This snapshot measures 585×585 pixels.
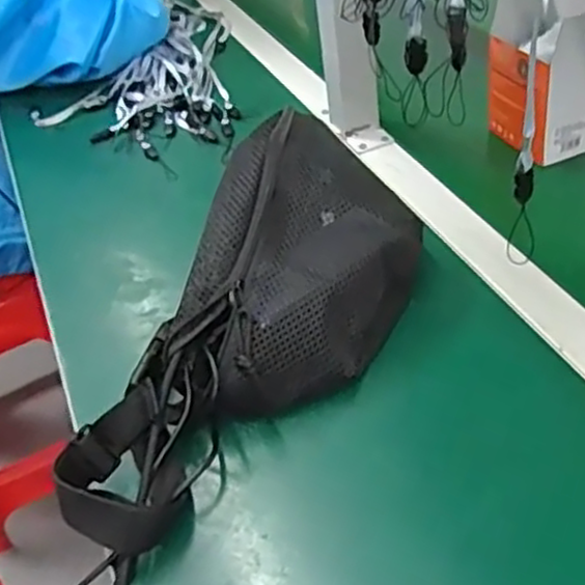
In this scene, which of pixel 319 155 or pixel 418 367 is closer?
pixel 418 367

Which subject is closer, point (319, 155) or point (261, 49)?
point (319, 155)

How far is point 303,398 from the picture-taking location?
0.471 metres

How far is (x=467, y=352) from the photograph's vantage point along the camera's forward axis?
49.9 cm

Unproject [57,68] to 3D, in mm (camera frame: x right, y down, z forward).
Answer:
(-263, -252, 845)

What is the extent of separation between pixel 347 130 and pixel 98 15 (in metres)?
0.343

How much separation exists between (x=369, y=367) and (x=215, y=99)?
42.4cm

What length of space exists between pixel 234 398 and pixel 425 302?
161 millimetres

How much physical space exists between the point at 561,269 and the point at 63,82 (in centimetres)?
71.2

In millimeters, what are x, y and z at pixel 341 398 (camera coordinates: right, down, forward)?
(32, 67, 479)

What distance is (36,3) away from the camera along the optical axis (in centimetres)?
81.9

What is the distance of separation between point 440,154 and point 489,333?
0.857 ft

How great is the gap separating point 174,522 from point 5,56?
2.030ft

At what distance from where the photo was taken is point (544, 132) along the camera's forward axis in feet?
2.068

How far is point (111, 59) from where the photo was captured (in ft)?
2.852

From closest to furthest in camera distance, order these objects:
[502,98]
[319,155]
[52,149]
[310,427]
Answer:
[310,427], [319,155], [502,98], [52,149]

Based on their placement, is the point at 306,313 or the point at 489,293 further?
the point at 489,293

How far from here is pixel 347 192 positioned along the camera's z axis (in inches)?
21.58

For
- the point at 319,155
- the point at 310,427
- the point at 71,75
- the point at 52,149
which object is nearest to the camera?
the point at 310,427

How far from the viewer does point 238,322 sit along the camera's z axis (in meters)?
0.465

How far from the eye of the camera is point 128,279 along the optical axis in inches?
29.67

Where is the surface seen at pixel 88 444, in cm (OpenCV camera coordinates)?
(-11.4, 8.5, 44.3)

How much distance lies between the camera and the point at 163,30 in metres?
0.899
